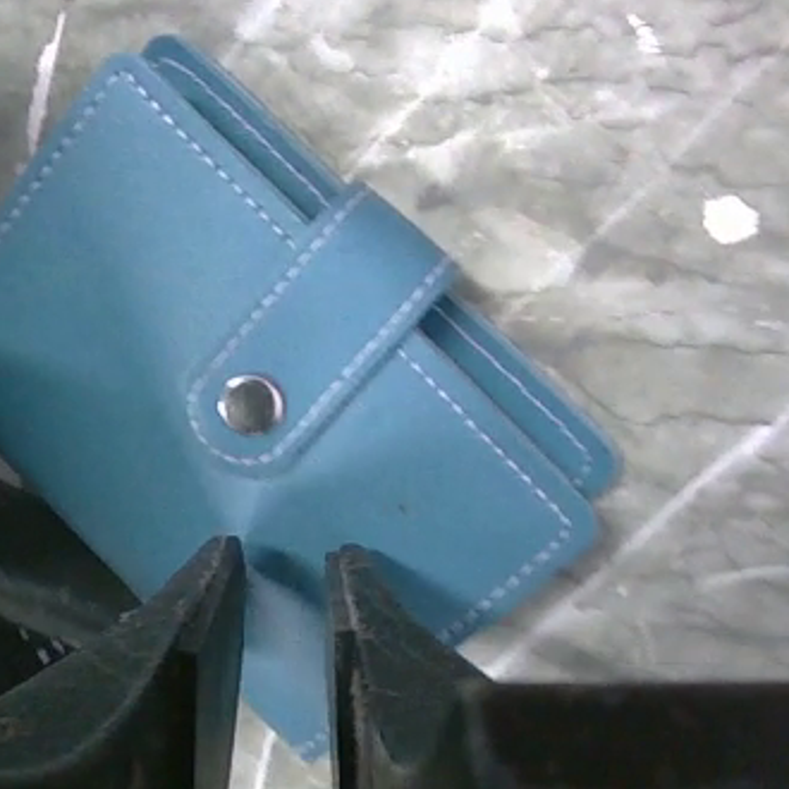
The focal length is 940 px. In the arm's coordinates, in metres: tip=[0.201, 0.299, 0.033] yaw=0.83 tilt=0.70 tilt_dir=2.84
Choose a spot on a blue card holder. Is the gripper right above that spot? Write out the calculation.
Blue card holder: pixel (197, 333)
Spot straight below the gripper: (309, 543)
Error right in the image ≈ -0.018 m
Error up in the image ≈ 0.033 m
Image right, in the arm's axes = (cos(yaw), sin(yaw)) = (cos(0.83), sin(0.83)) = (0.675, 0.738)
Image up, in the arm's axes = (-sin(yaw), cos(yaw)) = (-0.738, 0.675)
Move = error right × image right + error up × image up = -0.018 × (0.675, 0.738) + 0.033 × (-0.738, 0.675) = (-0.037, 0.009) m
Target = tip + move = (0.201, 0.299) + (-0.037, 0.009) = (0.164, 0.308) m
Length of the move = √((-0.037)² + 0.009²) = 0.038 m
Lined up (within 0.02 m)? 0.038 ≥ 0.02, so no
